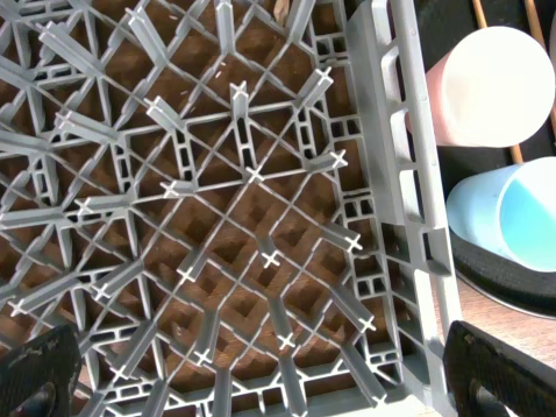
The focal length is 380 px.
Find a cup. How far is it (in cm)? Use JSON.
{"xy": [526, 209], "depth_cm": 29.6}
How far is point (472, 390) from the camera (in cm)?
8.4
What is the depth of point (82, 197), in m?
0.307
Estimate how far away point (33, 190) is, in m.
0.305
